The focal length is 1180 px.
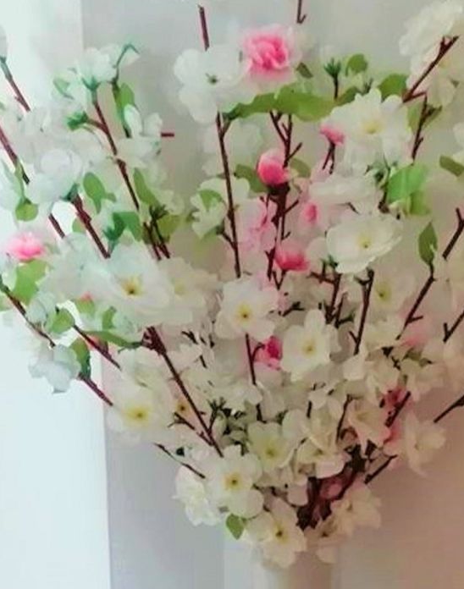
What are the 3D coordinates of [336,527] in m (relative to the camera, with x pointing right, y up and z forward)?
(0.10, -0.23, 1.17)

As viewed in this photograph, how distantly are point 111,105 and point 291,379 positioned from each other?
32 centimetres

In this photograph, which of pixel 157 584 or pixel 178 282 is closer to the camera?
pixel 178 282

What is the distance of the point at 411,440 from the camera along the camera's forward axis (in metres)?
1.13

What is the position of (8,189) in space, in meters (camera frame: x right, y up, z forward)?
(-0.20, 0.09, 1.10)

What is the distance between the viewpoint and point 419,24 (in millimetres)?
951

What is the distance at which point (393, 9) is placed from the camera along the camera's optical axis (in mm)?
1149

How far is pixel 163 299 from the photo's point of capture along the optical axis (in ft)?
3.15

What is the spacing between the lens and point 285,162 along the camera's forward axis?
3.48ft

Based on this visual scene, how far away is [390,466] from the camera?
4.20ft

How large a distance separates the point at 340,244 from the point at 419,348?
0.23 m

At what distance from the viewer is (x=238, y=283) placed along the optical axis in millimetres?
1034

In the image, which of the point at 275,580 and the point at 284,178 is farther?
the point at 275,580

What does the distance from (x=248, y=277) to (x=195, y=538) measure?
492mm

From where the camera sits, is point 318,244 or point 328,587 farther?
point 328,587

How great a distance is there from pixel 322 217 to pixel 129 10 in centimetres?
31

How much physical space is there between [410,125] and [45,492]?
2.09 feet

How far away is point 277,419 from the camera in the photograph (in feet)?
3.65

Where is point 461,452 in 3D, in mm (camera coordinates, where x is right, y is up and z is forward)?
(246, -168, 1243)

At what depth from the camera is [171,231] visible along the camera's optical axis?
1.09 m

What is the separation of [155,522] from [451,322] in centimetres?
43
